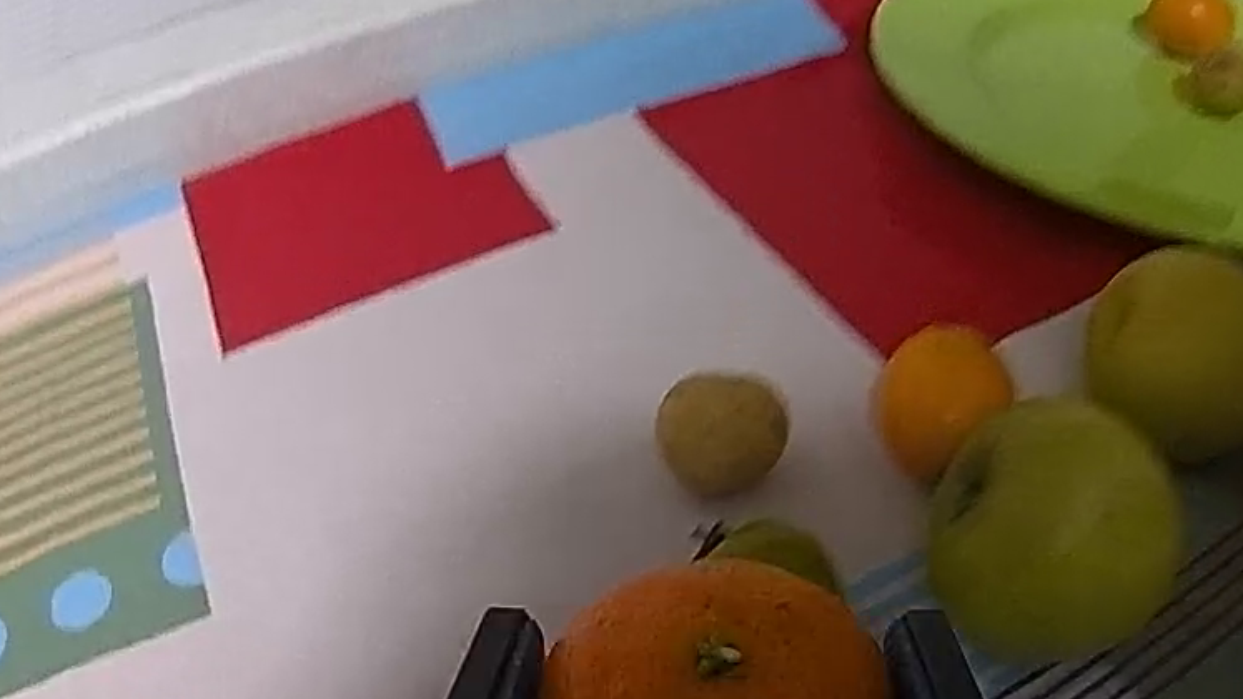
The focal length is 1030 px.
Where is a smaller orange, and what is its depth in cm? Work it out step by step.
Location: (940, 381)
Opposite edges: (886, 444), (989, 340)
Span in the image = sqrt((989 - 886)^2 + (444 - 340)^2) = 146 px
Physical span: about 3.3 cm
Depth = focal length * physical span / span in the image = 1030 * 3.3 / 146 = 23.3 cm
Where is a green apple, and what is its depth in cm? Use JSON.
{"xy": [1052, 518], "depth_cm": 16.7}
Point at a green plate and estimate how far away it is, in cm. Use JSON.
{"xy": [1024, 59], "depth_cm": 36.2}
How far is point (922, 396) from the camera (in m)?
0.214
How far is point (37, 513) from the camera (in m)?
0.221
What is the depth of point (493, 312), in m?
0.273
